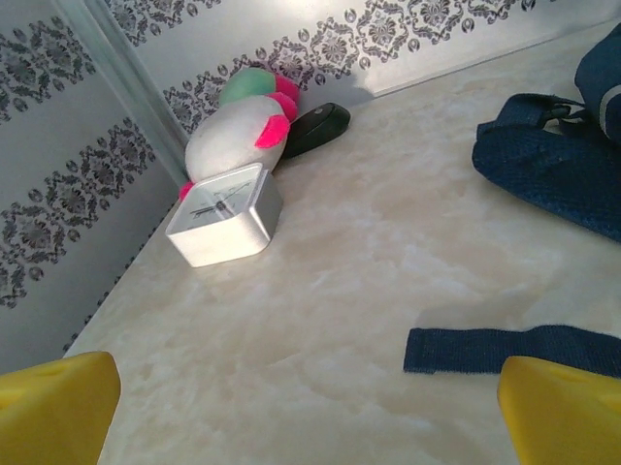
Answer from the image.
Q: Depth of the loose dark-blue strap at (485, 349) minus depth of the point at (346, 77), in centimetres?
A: -30.8 centimetres.
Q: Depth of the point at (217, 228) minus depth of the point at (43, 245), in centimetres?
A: -8.1 centimetres.
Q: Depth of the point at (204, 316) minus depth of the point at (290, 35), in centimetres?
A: -18.0 centimetres.
